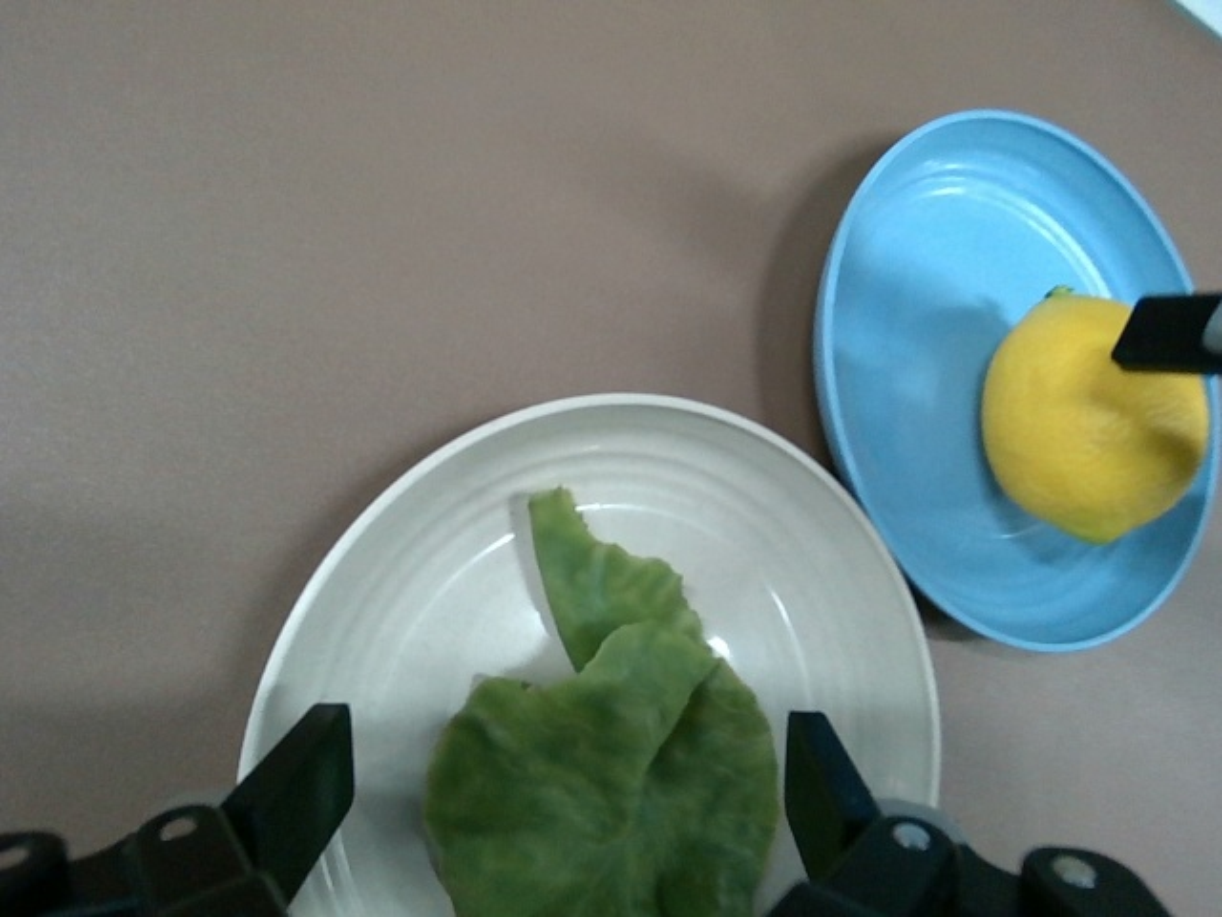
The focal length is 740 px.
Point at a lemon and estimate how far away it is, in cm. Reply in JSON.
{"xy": [1096, 444], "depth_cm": 23.1}
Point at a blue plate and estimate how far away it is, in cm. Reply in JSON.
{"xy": [990, 209], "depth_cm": 29.2}
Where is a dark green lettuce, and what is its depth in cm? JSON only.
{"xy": [608, 791], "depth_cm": 19.3}
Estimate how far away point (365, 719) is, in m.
0.183
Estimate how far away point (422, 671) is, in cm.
19.3
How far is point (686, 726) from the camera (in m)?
0.206
